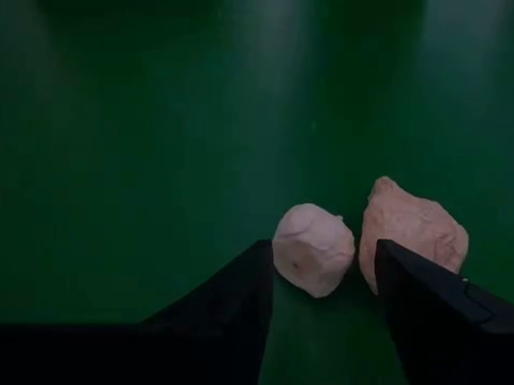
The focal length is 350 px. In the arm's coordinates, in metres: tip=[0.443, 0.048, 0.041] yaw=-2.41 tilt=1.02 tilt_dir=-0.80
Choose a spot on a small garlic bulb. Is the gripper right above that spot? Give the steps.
Small garlic bulb: at (313, 248)
Where the gripper would land: (327, 296)
Offset right in the picture ~ -0.005 m
Offset up in the picture ~ 0.012 m
Picture right, in the arm's axes = (cos(yaw), sin(yaw)) = (cos(-2.41), sin(-2.41)) = (-0.744, -0.668)
Picture up, in the arm's axes = (-sin(yaw), cos(yaw)) = (0.668, -0.744)
Move = offset right * picture right + offset up * picture up = -0.005 * (-0.744, -0.668) + 0.012 * (0.668, -0.744) = (0.012, -0.006) m
Goal = tip + move = (0.443, 0.048) + (0.012, -0.006) = (0.455, 0.042) m
Length of the move = sqrt(0.012**2 + (-0.006)**2) = 0.013 m
Lined up (within 0.02 m)? 0.013 < 0.02, so yes
